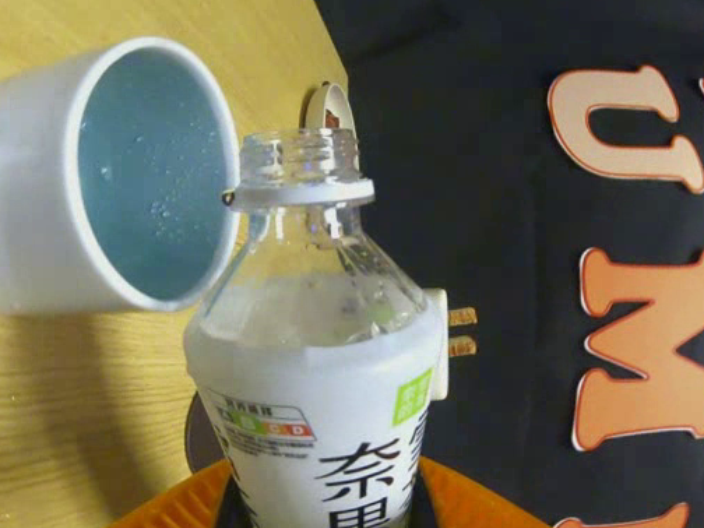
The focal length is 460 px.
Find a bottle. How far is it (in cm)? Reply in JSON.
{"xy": [319, 327], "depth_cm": 8.4}
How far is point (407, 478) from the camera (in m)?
0.105
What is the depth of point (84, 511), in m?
0.191
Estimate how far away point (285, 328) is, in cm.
8.4
